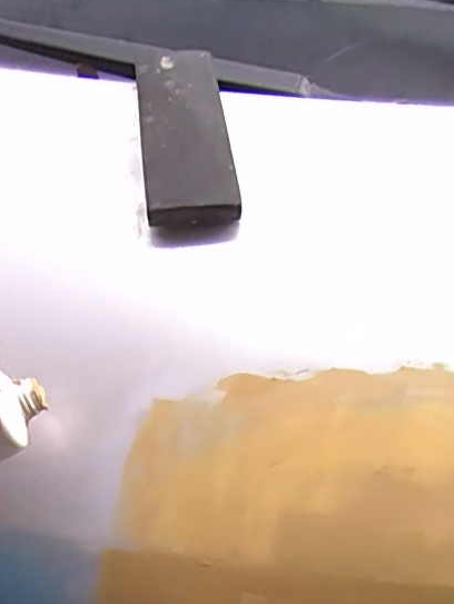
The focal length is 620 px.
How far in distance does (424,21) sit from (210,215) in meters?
0.364

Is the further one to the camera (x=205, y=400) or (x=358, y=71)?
(x=358, y=71)

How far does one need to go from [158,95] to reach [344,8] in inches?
10.73

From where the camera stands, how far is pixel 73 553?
0.359 m

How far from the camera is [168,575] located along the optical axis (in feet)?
1.169

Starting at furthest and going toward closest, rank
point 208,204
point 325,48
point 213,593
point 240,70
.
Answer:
1. point 325,48
2. point 240,70
3. point 208,204
4. point 213,593

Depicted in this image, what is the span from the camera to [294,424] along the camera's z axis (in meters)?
0.384

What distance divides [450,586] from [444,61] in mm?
509

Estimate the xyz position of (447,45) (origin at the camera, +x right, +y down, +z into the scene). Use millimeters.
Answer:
(223, -259, 647)

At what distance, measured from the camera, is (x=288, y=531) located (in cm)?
36.3

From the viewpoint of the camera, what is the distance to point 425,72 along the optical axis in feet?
2.116

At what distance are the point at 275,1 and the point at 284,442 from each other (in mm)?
517

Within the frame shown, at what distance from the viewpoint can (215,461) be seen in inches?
14.64

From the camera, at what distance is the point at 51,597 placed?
36.1cm

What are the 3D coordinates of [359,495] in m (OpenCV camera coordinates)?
(0.080, 0.116, 0.368)

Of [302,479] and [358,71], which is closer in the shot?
[302,479]

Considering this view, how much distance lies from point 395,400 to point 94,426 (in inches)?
7.66

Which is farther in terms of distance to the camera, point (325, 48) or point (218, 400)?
point (325, 48)

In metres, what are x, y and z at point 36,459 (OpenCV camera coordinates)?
(-0.123, 0.102, 0.395)

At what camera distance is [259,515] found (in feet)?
1.197

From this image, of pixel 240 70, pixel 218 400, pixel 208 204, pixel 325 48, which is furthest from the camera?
pixel 325 48

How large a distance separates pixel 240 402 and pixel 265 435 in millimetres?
26

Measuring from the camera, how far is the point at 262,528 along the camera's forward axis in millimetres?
363
